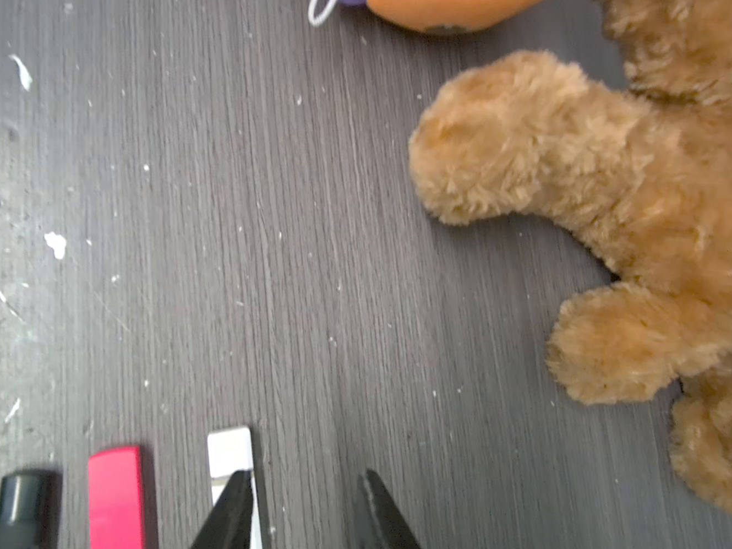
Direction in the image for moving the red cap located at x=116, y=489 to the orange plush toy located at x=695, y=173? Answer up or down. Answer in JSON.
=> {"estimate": "up"}
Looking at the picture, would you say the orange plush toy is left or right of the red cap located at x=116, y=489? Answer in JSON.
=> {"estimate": "right"}
